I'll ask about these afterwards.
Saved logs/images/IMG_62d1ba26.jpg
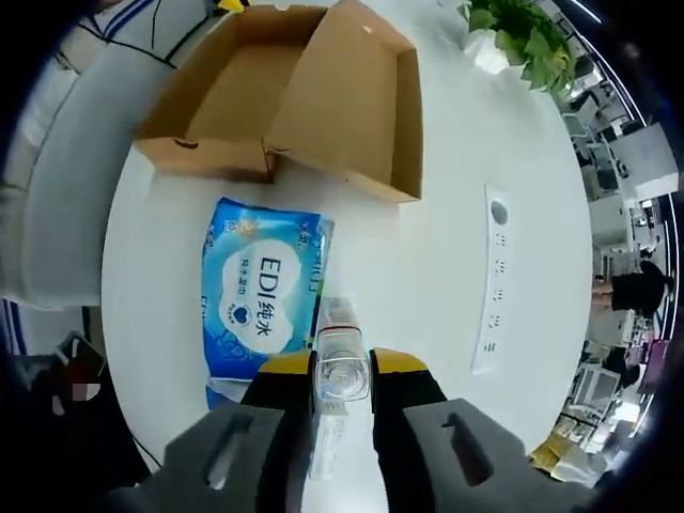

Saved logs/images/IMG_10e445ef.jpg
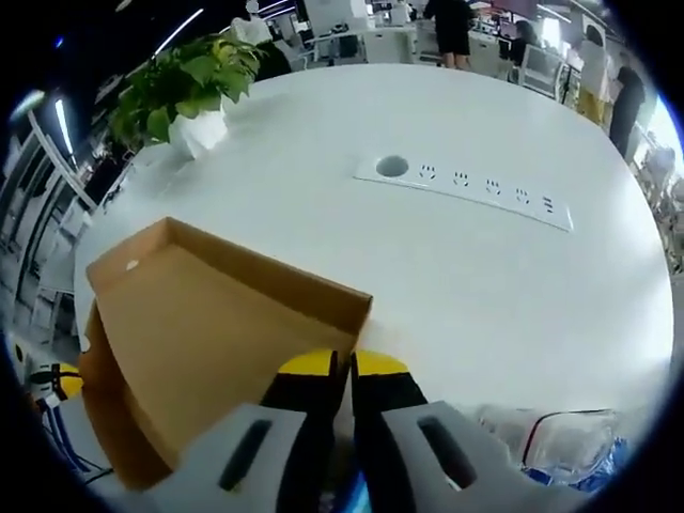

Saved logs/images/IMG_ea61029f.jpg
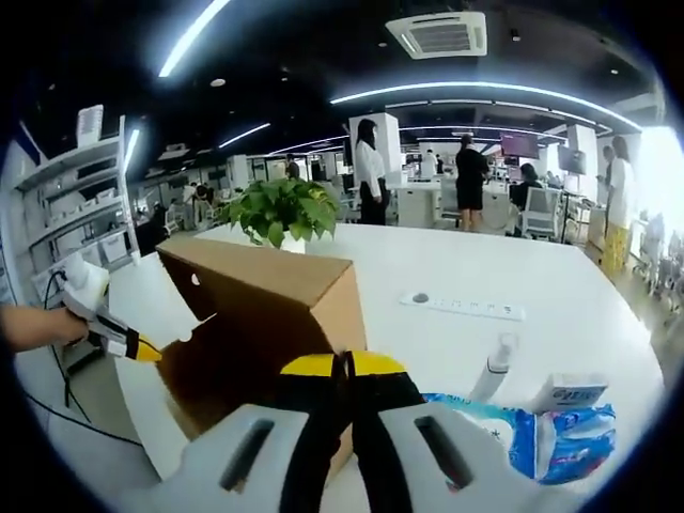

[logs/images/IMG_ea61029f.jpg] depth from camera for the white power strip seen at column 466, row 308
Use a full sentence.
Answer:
The distance between the lens and the white power strip seen at column 466, row 308 is 426 millimetres.
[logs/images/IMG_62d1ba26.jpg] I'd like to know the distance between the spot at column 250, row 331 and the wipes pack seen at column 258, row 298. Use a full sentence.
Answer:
The actual distance between the spot at column 250, row 331 and the wipes pack seen at column 258, row 298 is close to 33 millimetres.
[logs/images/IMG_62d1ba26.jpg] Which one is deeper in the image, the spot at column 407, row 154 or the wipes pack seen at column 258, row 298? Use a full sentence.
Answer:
Of the wipes pack seen at column 258, row 298 and the spot at column 407, row 154, the more distant from the viewpoint is the spot at column 407, row 154.
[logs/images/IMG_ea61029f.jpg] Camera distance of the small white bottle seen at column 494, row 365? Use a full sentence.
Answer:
The estimated depth of the small white bottle seen at column 494, row 365 from the camera is 188 millimetres.
